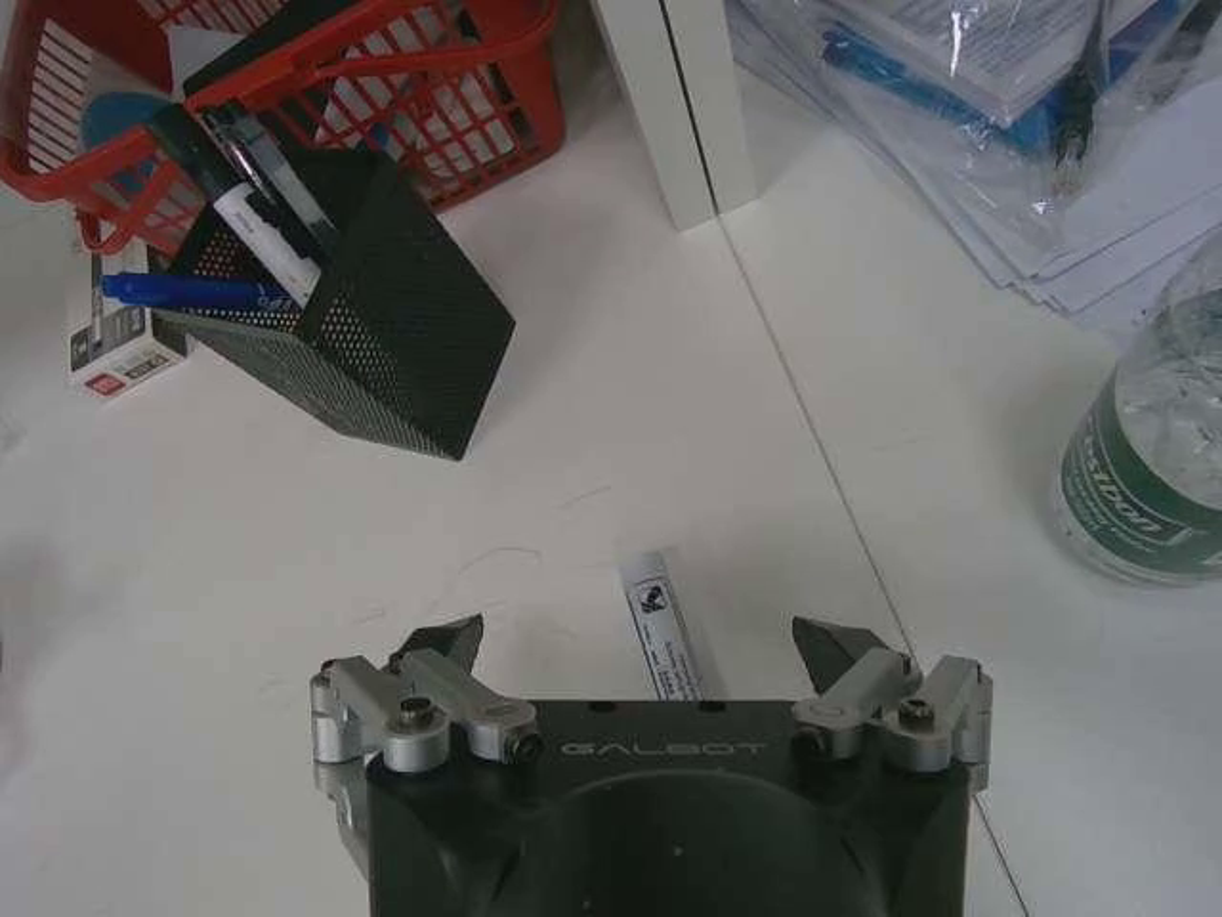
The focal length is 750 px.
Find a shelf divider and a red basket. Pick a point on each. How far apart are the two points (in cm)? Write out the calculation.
Shelf divider: pixel (669, 106), depth ~ 26.9 cm
Red basket: pixel (384, 79), depth ~ 29.5 cm
Offset in the image plane ~ 11.3 cm
Depth offset = 29.5 - 26.9 = 2.6 cm
Total distance = sqrt(offset in the image plane**2 + depth offset**2) = sqrt(11.3**2 + 2.6**2) = 11.6 cm
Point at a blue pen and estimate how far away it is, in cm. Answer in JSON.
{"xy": [191, 293], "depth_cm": 25.8}
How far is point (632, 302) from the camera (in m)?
0.327
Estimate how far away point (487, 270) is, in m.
0.359
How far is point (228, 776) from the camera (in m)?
0.304
